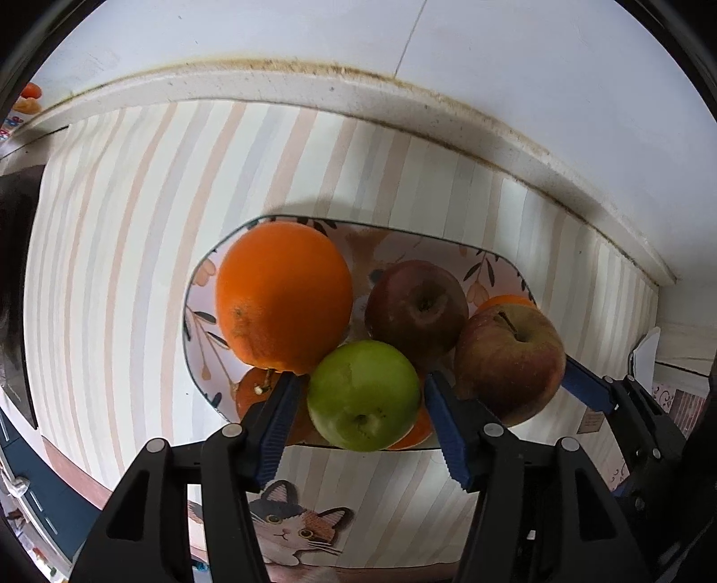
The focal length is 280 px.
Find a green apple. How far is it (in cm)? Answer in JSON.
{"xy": [364, 391], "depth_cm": 9.9}
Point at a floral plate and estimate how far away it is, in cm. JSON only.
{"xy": [369, 250], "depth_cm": 18.3}
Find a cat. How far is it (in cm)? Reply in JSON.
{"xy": [287, 529], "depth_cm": 20.9}
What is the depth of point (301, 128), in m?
0.186
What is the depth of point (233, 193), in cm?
18.5
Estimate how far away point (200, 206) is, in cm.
18.2
